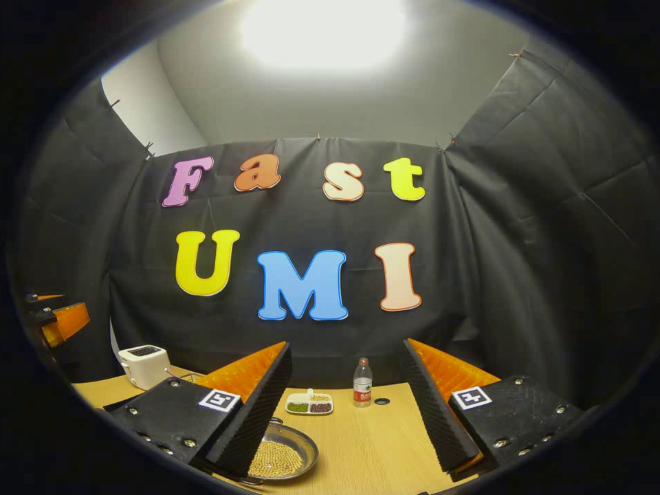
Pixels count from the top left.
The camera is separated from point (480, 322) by 65 cm.
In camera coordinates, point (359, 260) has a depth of 83 cm.
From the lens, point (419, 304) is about 77 cm away.
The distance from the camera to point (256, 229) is 87 cm.
